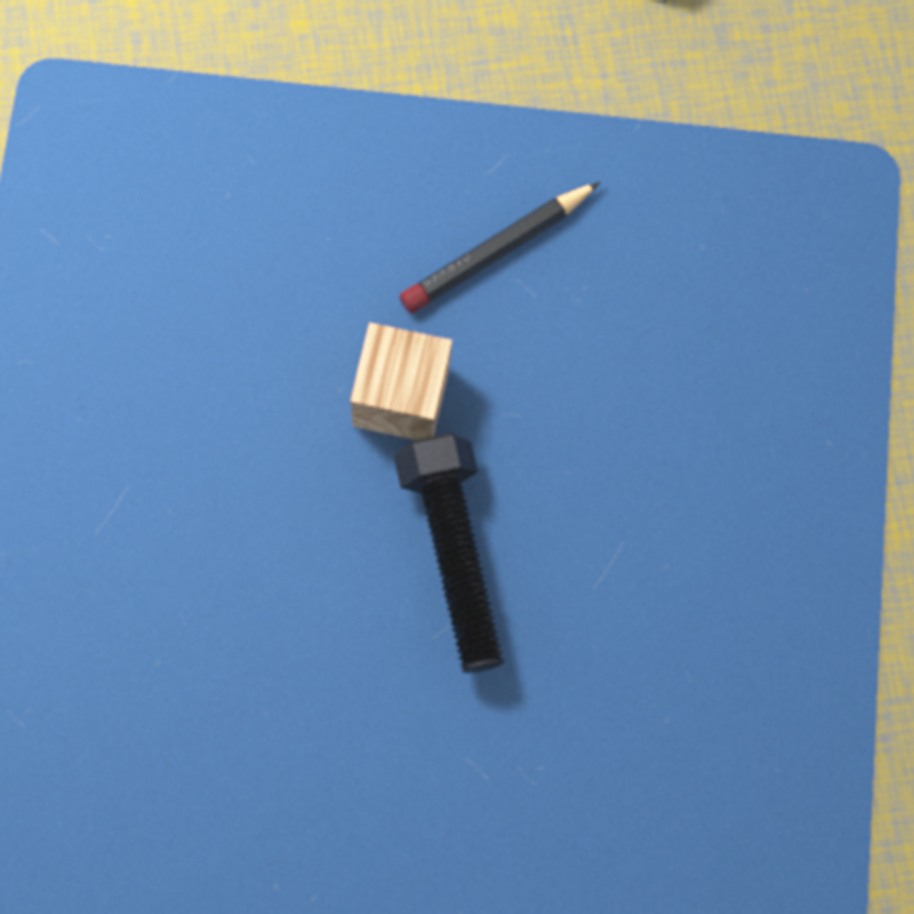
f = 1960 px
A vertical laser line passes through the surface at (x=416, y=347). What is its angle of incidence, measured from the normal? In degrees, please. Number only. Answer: 0
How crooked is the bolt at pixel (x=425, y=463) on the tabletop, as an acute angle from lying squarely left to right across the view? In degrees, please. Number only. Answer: 77
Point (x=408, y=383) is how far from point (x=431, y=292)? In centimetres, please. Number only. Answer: 4.9
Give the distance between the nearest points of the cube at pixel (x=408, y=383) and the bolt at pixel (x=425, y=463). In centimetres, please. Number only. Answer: 0.4
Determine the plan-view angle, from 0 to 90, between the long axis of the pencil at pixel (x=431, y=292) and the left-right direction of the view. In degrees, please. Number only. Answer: 34
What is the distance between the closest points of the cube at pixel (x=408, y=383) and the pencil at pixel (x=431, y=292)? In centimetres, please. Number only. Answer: 1.6
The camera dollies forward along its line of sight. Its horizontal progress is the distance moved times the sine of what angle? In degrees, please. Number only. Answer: 16
